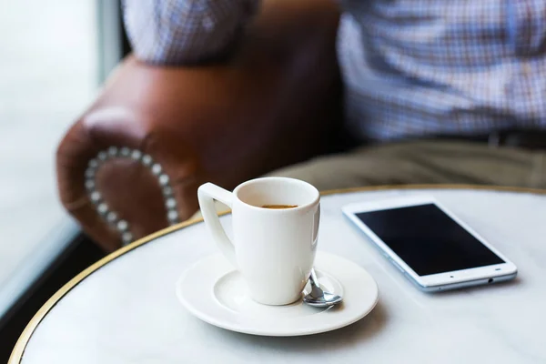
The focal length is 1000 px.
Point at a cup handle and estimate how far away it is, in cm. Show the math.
Pixel: (214, 218)
Edge pixels: (207, 183), (234, 266)
Size in pixels = sqrt((234 - 207)**2 + (266 - 183)**2) = 87 px
Real size ~ 5.3 cm
Depth = focal length * real size / size in pixels = 1000 * 5.3 / 87 = 60.9 cm
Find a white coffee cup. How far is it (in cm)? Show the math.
Pixel: (267, 234)
Edge pixels: (244, 183), (297, 299)
Size in pixels = sqrt((297 - 244)**2 + (299 - 183)**2) = 128 px
Real size ~ 7.5 cm
Depth = focal length * real size / size in pixels = 1000 * 7.5 / 128 = 58.6 cm
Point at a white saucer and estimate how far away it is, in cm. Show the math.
Pixel: (291, 319)
Edge pixels: (176, 296), (377, 299)
Size in pixels = sqrt((377 - 176)**2 + (299 - 296)**2) = 201 px
Real size ~ 11.9 cm
Depth = focal length * real size / size in pixels = 1000 * 11.9 / 201 = 59.2 cm
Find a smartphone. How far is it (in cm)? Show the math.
Pixel: (429, 243)
Edge pixels: (344, 207), (508, 279)
Size in pixels = sqrt((508 - 344)**2 + (279 - 207)**2) = 179 px
Real size ~ 12.2 cm
Depth = focal length * real size / size in pixels = 1000 * 12.2 / 179 = 68.2 cm
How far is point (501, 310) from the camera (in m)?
0.608
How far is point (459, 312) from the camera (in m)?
0.604
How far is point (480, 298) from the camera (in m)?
0.622
